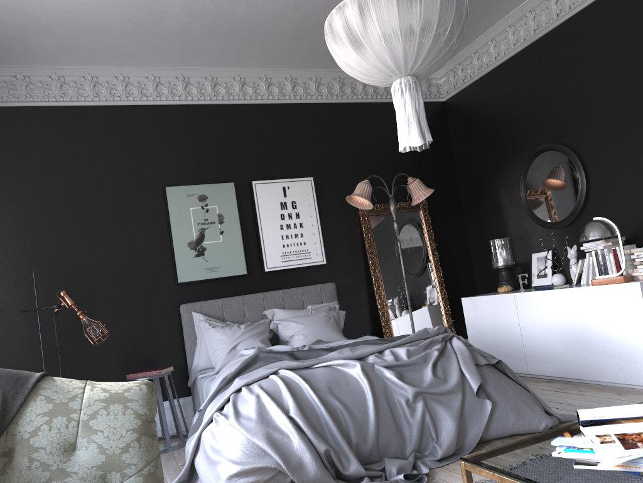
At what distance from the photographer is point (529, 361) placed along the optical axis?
571cm

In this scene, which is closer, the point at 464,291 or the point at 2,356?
the point at 2,356

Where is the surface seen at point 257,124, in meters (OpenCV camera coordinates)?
(-0.76, -1.51, 6.57)

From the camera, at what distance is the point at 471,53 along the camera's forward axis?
6.86 metres

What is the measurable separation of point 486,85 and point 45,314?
5.58 m

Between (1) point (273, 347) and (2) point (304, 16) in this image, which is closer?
(1) point (273, 347)

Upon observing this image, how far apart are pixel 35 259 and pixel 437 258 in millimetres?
4603

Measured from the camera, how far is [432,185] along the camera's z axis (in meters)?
7.36

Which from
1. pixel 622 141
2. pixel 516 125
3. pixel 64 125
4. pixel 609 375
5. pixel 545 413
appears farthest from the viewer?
pixel 516 125

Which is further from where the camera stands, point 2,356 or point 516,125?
point 516,125

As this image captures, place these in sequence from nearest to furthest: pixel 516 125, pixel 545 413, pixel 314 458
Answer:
pixel 314 458 → pixel 545 413 → pixel 516 125

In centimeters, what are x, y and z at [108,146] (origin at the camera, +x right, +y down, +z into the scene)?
(-227, -113, 592)

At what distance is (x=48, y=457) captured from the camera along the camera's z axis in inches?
70.0

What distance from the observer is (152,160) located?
607 centimetres

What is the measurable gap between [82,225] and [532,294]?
4.62 metres

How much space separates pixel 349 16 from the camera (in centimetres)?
277

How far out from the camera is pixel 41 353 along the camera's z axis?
17.9 feet

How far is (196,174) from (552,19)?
4.10 metres

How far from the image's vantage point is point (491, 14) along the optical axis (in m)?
6.09

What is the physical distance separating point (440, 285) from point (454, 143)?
196 centimetres

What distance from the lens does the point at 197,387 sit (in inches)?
213

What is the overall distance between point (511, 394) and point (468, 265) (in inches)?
144

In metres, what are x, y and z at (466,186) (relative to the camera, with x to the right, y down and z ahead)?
(1.92, -0.88, 7.38)
